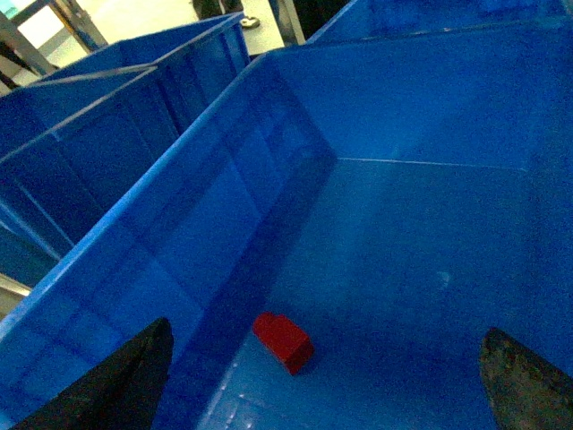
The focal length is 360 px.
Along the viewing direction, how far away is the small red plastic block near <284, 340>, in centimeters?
~33.1cm
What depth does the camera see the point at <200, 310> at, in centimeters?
~39.7cm
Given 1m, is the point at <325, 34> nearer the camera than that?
yes
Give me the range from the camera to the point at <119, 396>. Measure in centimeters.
~7.5cm
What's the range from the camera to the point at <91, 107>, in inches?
~19.0in
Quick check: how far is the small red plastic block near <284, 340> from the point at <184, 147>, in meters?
~0.207m
